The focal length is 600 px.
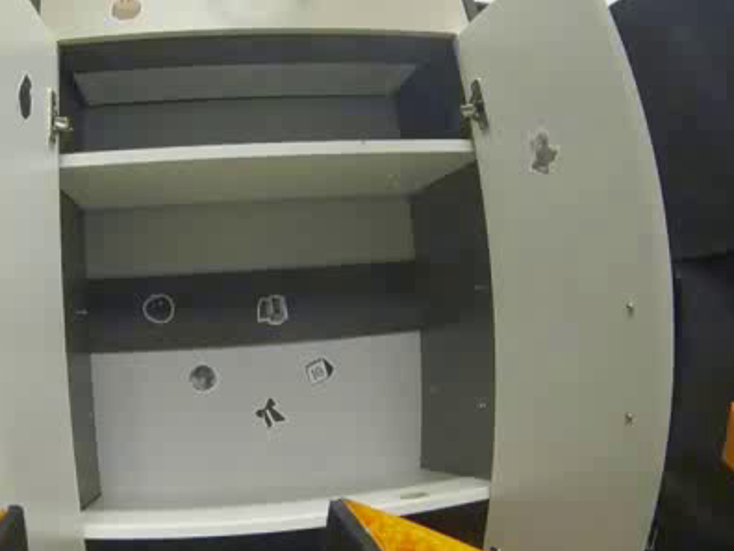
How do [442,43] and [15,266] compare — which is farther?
[442,43]

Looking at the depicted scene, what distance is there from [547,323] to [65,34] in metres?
0.622

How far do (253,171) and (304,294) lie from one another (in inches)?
9.76

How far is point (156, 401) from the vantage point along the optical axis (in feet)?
2.517

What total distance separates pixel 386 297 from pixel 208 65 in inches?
17.50

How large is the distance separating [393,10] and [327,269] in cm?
41.3

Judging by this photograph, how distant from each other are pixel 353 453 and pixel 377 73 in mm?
622

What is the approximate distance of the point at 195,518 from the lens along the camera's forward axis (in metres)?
0.579

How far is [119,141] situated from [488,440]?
66.9 cm

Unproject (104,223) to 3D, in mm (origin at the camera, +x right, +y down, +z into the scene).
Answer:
(-354, -80, 745)

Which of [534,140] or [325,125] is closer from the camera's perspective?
[534,140]

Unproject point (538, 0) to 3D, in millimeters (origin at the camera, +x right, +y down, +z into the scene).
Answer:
(187, -291, 509)

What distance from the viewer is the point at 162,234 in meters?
0.772

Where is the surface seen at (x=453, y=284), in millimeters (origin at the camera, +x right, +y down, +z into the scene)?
(113, 14, 766)

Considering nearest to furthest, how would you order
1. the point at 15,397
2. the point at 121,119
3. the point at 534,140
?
the point at 15,397
the point at 534,140
the point at 121,119

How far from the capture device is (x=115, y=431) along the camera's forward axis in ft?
2.454

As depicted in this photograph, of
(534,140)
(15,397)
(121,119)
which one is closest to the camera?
(15,397)

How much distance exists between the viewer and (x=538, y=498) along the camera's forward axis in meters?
0.549

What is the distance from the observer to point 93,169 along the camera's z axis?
554 mm

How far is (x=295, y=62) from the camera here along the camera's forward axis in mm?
730

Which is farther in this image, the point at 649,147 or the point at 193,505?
the point at 193,505

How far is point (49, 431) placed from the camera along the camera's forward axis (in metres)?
0.439

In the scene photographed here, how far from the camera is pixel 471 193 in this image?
0.705 meters
